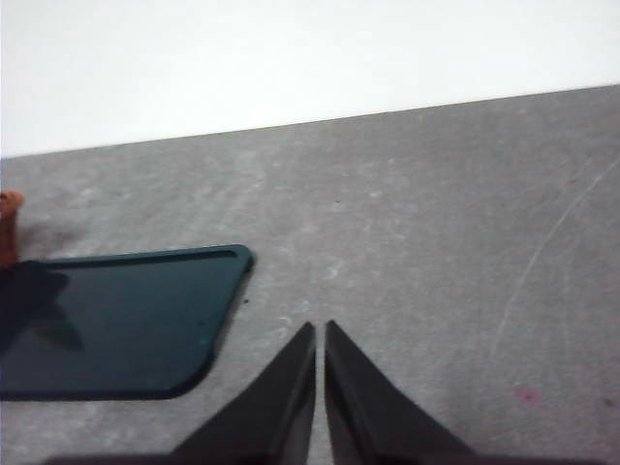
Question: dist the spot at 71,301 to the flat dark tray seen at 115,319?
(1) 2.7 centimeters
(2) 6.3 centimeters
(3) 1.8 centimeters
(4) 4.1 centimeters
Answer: 2

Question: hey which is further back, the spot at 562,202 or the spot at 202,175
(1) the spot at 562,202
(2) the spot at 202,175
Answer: 2

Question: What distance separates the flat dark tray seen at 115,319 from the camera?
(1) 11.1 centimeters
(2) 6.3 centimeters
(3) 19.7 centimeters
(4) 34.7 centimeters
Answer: 4

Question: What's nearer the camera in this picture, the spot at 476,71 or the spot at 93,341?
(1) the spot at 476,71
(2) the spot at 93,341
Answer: 2

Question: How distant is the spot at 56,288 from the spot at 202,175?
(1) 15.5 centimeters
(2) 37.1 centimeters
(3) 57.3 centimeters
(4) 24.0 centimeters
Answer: 4

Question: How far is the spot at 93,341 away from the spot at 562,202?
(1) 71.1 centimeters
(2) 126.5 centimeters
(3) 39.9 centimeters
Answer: 3

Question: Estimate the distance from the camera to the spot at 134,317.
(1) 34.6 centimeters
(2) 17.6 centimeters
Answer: 1

